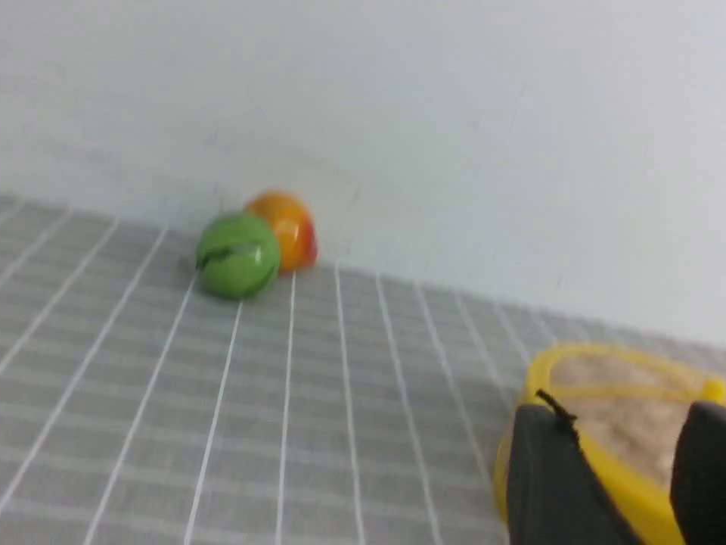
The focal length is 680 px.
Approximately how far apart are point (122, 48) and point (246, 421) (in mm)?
426

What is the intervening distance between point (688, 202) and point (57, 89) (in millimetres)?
708

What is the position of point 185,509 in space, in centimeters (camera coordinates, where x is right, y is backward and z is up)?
(-9.5, -36.4, -12.7)

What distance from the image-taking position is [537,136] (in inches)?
29.94

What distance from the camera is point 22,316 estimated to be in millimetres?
502

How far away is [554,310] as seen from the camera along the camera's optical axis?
0.85 meters

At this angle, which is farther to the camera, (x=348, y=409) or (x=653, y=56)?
(x=653, y=56)

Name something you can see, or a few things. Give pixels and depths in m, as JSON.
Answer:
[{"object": "lid", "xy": [631, 443], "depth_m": 0.398}]

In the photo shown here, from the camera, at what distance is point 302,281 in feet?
2.37

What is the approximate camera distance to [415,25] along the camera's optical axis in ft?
2.29

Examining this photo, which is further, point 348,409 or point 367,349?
point 367,349

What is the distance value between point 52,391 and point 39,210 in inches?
13.34

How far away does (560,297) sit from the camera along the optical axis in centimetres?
84.6

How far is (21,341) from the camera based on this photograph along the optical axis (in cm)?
47.2

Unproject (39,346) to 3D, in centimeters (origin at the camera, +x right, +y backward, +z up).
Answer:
(-22.4, -47.2, -5.1)

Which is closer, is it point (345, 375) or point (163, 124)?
point (345, 375)

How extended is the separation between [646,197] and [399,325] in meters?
0.35

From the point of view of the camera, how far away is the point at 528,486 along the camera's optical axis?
0.322 ft
